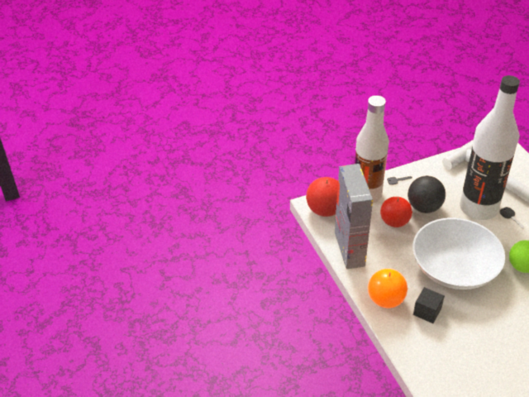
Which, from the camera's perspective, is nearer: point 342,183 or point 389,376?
point 342,183

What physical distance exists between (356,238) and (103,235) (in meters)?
1.148

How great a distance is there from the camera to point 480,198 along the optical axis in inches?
57.80

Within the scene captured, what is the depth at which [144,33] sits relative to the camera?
309.0 centimetres

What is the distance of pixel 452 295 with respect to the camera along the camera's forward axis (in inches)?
54.18

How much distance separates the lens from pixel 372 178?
4.899 ft

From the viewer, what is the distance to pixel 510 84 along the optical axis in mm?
1312

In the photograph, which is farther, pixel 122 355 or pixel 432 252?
pixel 122 355

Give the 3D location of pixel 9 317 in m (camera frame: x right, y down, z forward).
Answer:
(-0.689, 0.321, 2.112)

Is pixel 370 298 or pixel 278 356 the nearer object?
pixel 370 298

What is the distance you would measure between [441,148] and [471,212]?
3.622ft

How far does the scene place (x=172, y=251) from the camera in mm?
2272

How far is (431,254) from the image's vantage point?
143.6 centimetres

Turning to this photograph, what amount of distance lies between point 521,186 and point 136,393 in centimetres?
104.6

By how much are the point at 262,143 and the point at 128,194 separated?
481mm

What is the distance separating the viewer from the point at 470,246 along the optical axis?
4.735 feet

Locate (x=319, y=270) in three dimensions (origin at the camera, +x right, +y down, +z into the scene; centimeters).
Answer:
(15.5, 20.5, 220.9)
